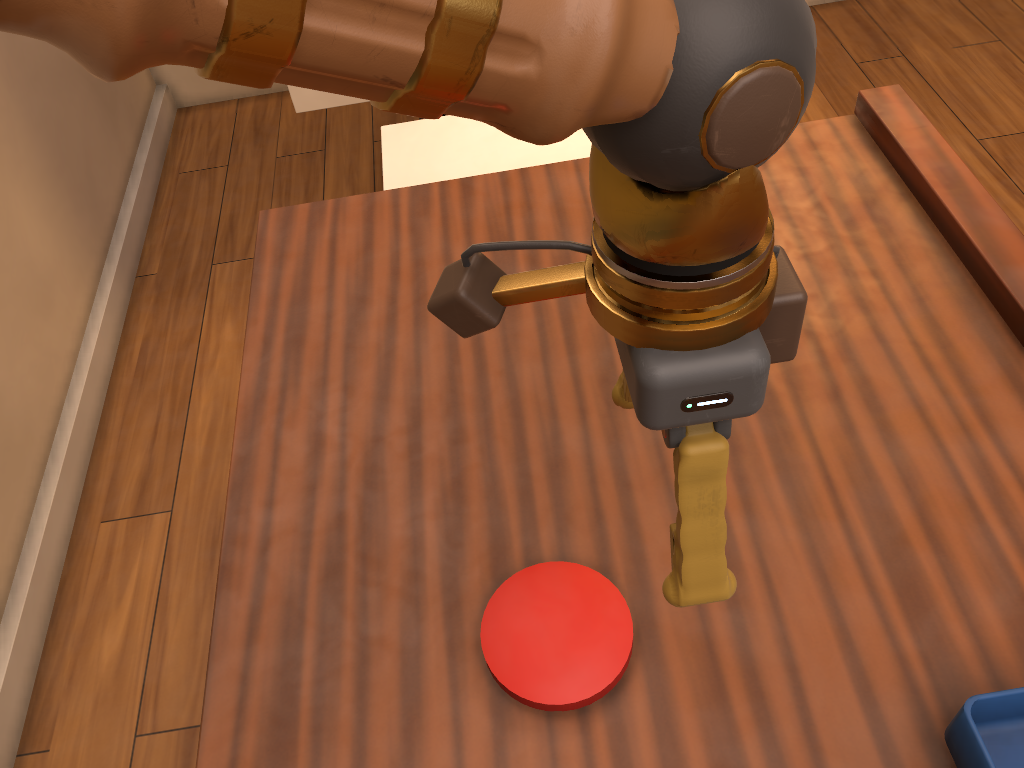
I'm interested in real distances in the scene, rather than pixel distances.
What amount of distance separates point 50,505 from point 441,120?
94.7cm

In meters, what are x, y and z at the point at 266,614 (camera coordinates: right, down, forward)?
(-0.155, 0.146, 0.553)

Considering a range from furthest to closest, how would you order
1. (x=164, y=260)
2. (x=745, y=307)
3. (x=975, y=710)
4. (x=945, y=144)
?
(x=164, y=260) > (x=945, y=144) > (x=975, y=710) > (x=745, y=307)

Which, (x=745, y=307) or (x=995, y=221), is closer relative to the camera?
(x=745, y=307)

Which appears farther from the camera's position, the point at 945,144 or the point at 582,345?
the point at 945,144

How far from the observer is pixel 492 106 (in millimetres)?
220

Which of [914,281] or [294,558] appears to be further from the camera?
[914,281]

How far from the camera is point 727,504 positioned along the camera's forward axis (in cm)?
57.1

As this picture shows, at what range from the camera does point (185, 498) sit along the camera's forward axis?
63.12 inches

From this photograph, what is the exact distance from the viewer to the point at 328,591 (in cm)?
55.9

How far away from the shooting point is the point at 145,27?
6.64 inches

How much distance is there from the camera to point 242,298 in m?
1.957

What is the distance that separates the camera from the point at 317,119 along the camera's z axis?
2.425 meters

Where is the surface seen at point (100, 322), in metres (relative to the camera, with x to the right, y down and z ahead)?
(-0.861, -0.129, 1.831)

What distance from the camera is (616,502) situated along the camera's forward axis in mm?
581

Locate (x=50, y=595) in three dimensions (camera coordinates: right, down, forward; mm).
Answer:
(-779, 357, 1476)

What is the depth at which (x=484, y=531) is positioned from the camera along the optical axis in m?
0.576

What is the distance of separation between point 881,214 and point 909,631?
1.256 feet

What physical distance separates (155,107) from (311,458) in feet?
6.952

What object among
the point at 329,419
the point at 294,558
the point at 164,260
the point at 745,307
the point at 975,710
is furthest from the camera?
the point at 164,260

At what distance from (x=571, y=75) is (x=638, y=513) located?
39.9 centimetres

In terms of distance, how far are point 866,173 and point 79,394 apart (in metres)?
1.489

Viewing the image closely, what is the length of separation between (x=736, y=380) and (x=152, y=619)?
138.0 cm
